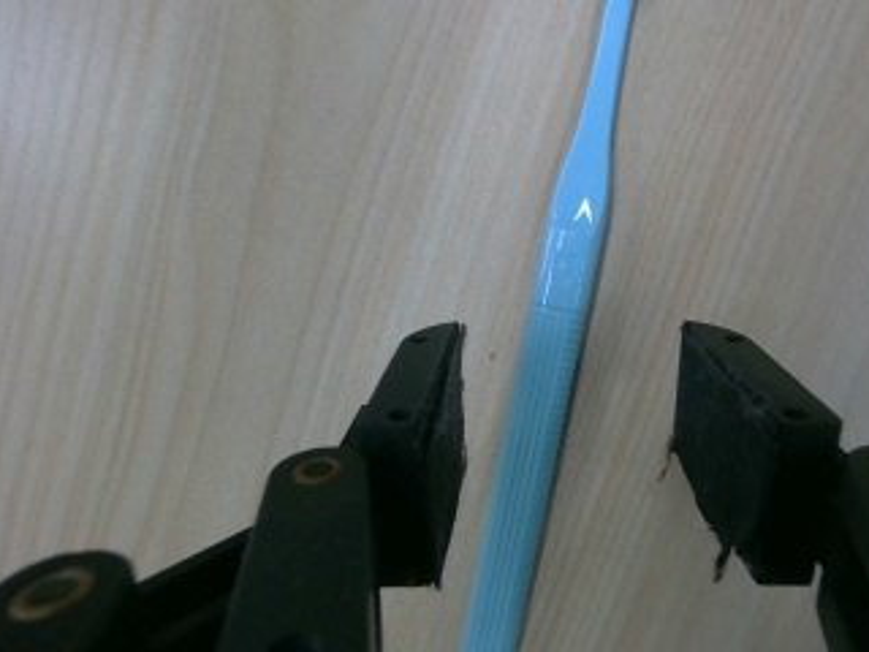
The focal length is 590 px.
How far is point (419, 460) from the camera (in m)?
0.070
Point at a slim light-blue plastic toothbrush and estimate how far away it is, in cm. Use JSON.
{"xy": [563, 313], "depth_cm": 13.2}
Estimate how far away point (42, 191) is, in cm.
15.2
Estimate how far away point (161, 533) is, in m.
0.155
